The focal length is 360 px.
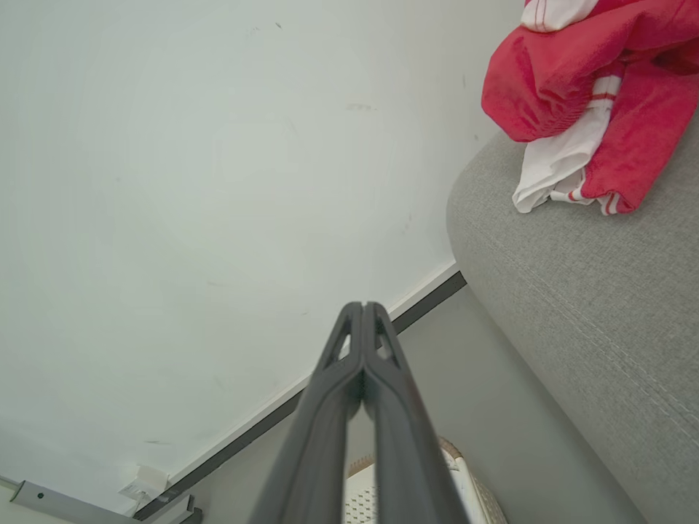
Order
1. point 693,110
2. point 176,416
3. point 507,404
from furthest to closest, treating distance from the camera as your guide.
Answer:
1. point 176,416
2. point 507,404
3. point 693,110

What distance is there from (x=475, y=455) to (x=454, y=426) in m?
0.063

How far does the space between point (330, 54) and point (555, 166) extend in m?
0.449

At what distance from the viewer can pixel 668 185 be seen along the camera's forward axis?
0.202 meters

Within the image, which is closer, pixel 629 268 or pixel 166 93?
pixel 629 268

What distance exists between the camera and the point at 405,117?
2.058ft

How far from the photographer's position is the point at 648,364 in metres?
0.173

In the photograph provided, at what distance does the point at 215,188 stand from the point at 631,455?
65.8 cm

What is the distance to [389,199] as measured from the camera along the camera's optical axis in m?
0.690

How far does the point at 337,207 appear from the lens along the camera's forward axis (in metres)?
0.686

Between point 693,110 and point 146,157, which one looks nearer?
point 693,110

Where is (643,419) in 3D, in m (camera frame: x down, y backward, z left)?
(0.084, -0.172, -0.157)

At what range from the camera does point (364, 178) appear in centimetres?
66.7

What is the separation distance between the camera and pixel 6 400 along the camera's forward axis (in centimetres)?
80.4

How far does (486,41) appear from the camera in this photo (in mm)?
585

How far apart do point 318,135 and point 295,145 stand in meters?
0.043

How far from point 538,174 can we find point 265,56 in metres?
0.473

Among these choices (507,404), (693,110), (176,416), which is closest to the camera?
(693,110)

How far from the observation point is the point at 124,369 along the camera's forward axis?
800 millimetres

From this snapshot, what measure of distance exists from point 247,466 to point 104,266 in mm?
592

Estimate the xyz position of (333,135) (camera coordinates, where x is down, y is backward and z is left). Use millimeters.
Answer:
(-216, -630, 28)

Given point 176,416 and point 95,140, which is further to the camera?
point 176,416

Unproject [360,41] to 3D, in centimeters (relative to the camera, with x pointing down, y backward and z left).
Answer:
(-34.2, -57.2, -1.7)
